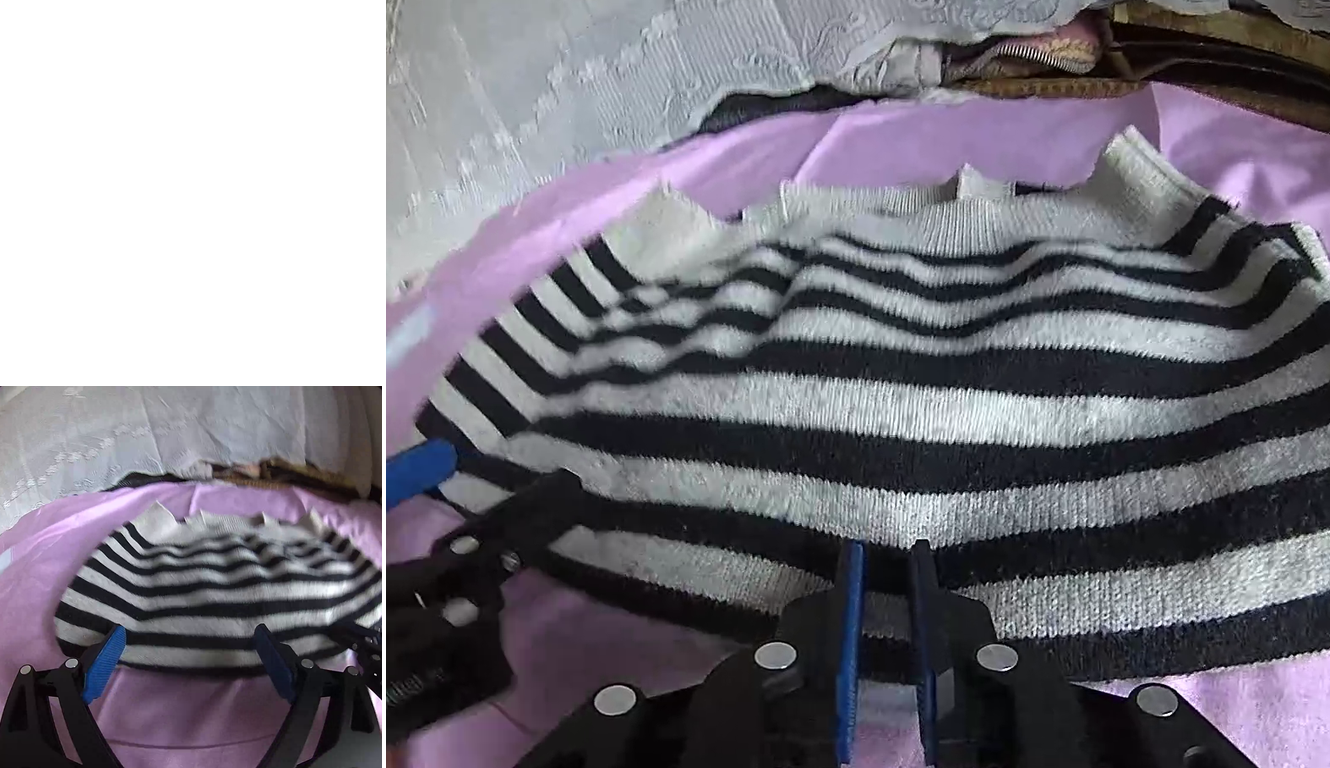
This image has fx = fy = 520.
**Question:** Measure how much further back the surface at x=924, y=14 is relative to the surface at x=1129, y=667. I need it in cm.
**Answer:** 33.6 cm.

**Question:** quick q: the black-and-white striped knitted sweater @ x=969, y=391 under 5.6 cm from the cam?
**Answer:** No.

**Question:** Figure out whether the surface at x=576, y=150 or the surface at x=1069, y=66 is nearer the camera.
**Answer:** The surface at x=1069, y=66.

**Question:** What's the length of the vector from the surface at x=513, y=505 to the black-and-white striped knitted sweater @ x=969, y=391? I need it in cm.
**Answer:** 12.8 cm.

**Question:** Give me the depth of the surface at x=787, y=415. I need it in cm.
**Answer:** 14.3 cm.

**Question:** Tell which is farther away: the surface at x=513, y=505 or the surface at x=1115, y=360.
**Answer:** The surface at x=1115, y=360.

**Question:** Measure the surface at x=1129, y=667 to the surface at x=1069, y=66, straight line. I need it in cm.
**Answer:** 53.3 cm.

